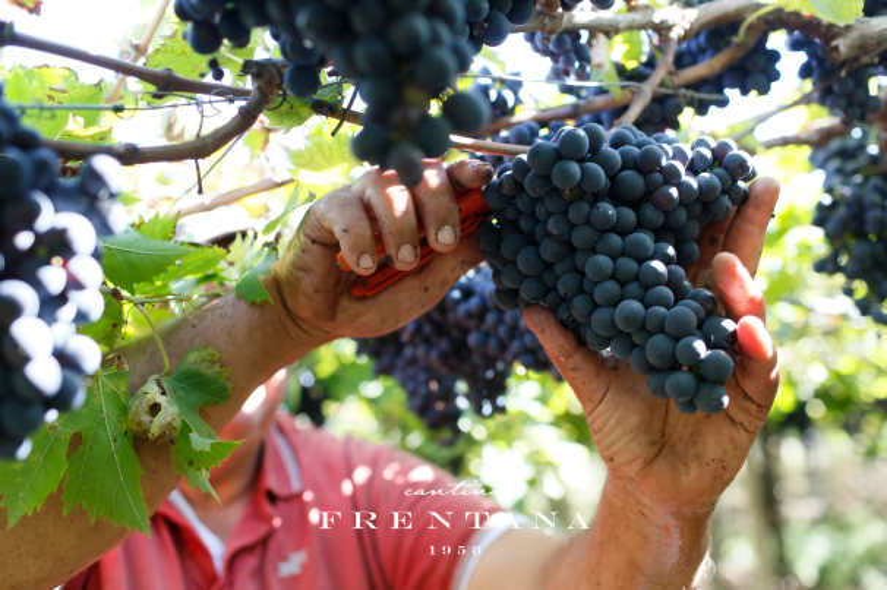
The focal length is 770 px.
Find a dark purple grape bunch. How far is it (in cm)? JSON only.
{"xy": [621, 248], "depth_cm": 37.4}
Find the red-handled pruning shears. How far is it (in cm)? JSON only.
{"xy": [426, 252], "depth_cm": 42.9}
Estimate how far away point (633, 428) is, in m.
0.43
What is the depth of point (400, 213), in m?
0.38
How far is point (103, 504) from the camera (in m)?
0.36
